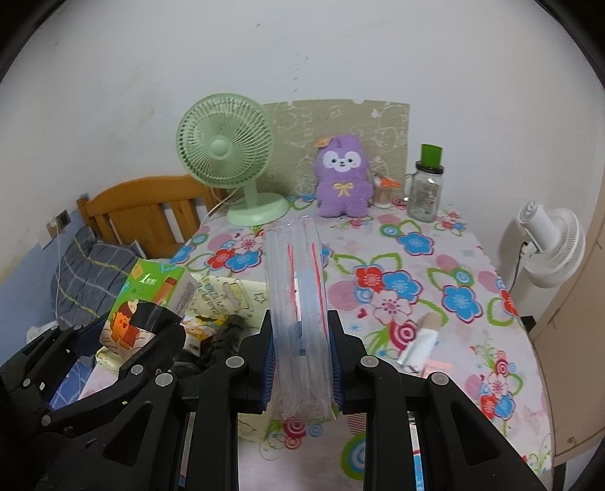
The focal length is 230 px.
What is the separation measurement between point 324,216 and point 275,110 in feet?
1.07

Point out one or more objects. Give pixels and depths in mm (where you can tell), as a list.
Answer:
- small white tube (420,344): 251 mm
- white fan (548,241)
- bin (223,295): 272 mm
- clear plastic packet (299,287)

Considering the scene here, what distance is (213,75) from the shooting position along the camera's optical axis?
0.48m

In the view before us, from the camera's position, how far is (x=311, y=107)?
1.719 feet

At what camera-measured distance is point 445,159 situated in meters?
0.53

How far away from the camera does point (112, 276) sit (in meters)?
0.70

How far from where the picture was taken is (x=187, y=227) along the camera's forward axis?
800 millimetres

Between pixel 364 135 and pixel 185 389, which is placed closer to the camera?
pixel 185 389

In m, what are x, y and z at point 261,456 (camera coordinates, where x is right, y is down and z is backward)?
(-0.042, 0.209, -0.177)

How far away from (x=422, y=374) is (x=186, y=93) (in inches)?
34.04

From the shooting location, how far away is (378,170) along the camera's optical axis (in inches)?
23.61

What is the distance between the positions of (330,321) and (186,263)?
436 millimetres

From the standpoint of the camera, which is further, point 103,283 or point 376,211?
point 103,283

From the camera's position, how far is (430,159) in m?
0.43

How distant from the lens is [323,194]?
0.54m

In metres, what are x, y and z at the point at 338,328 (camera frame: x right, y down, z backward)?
(0.017, 0.032, -0.102)

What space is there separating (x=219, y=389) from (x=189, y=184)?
0.76 metres

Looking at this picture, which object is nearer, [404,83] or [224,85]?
[404,83]
